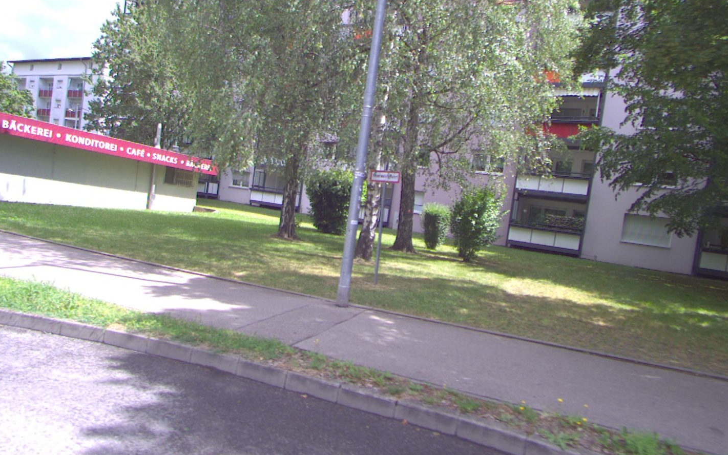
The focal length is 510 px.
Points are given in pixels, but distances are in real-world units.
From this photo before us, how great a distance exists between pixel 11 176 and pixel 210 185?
2111cm

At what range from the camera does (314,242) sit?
17454mm

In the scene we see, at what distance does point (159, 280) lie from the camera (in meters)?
7.74

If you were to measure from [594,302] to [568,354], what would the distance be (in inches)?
229

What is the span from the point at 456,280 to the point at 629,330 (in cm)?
405

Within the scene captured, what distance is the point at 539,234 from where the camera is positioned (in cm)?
2739

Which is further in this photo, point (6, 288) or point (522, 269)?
point (522, 269)

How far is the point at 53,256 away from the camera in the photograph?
332 inches

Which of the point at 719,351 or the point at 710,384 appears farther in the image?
the point at 719,351

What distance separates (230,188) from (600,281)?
31.4m

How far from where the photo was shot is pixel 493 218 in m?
16.2

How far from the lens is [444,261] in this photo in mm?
16132

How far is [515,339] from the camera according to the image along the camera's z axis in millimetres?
6627

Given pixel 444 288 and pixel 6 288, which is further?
pixel 444 288

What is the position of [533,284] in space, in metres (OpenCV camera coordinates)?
(4.28, 1.40, 13.13)

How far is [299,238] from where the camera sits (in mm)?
17291

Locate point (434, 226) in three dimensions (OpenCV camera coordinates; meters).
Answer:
(2.81, -0.04, 20.76)

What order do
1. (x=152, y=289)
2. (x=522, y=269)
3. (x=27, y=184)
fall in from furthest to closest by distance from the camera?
(x=27, y=184) → (x=522, y=269) → (x=152, y=289)

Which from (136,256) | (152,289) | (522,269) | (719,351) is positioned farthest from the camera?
(522,269)

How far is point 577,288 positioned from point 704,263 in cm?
1383

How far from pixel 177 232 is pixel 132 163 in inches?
492

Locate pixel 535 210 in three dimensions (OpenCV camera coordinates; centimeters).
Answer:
(1017, -99, 3083)

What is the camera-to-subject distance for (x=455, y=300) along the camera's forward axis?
29.6ft
